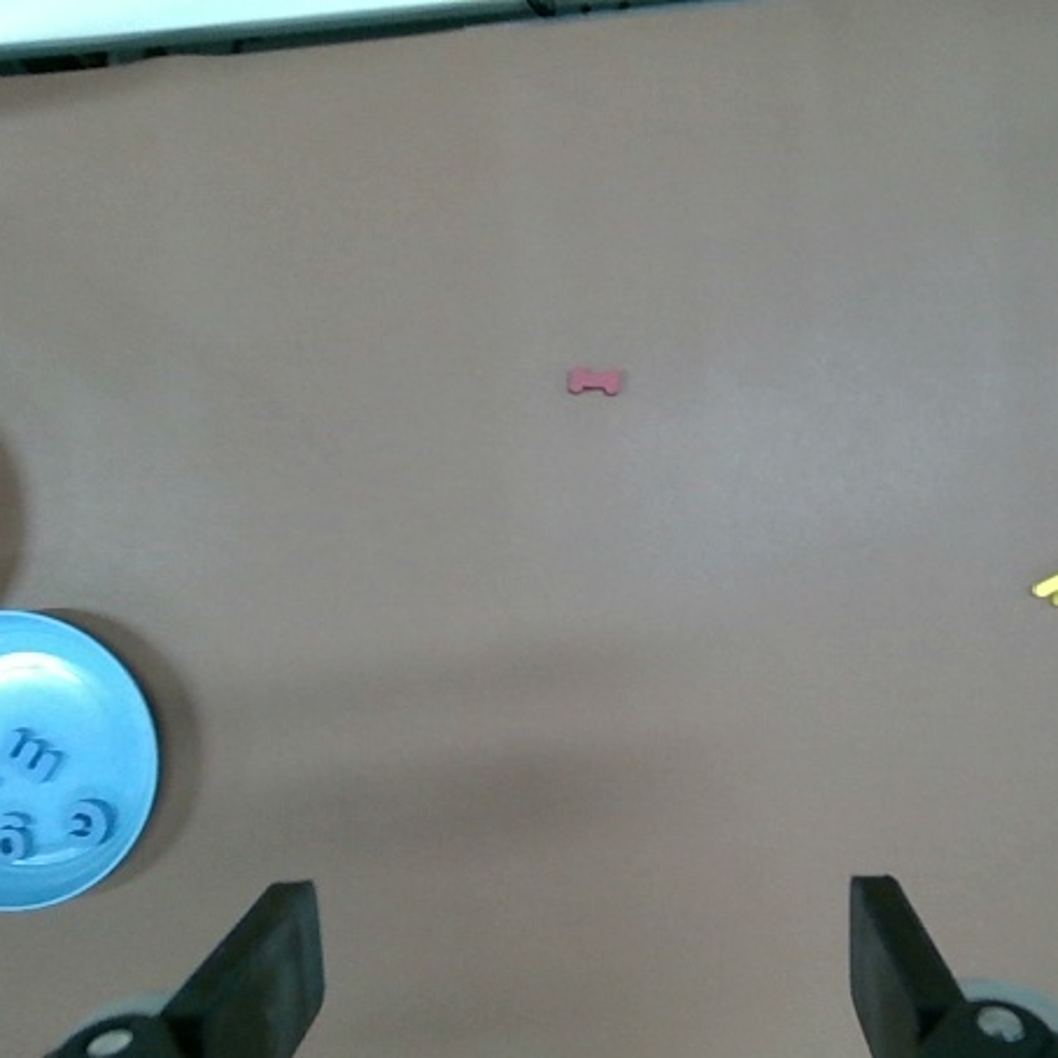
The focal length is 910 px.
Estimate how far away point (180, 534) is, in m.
0.605
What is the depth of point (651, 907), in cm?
60.6
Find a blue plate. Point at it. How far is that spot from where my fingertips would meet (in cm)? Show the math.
Where the fingertips would meet: pixel (587, 891), depth ~ 16.4 cm
Blue plate: pixel (26, 746), depth ~ 59.8 cm
Ahead = object depth - fingertip depth = 59.8 - 16.4 = 43.4 cm
Right of the fingertips ~ -40.4 cm
Down from the fingertips ~ 6.3 cm
Distance = sqrt(ahead**2 + right**2 + down**2) = sqrt(43.4**2 + (-40.4)**2 + 6.3**2) = 59.6 cm
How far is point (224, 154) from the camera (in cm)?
59.5
